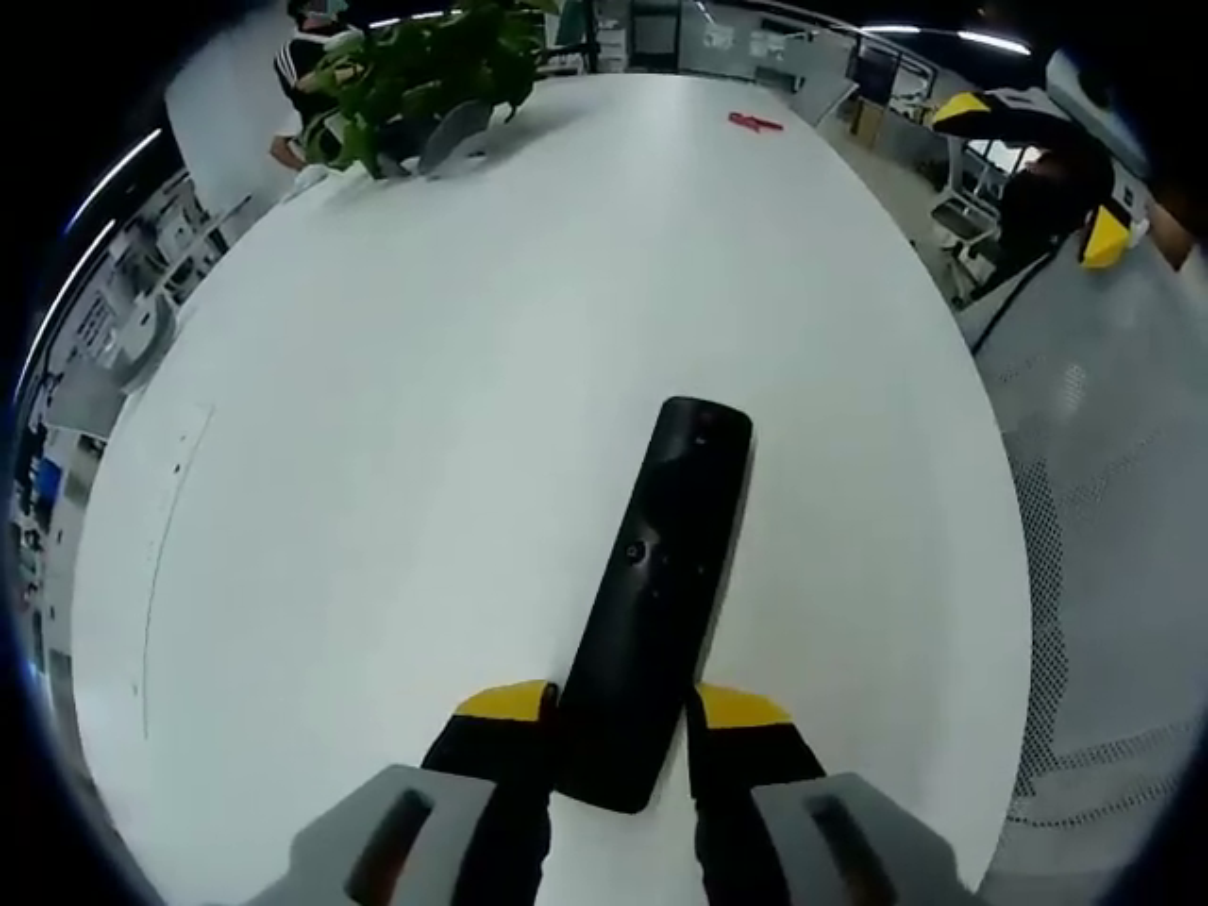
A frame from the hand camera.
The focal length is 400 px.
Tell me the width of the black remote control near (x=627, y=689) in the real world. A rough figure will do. 4 cm.
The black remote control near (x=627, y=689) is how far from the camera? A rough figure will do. 11 cm.
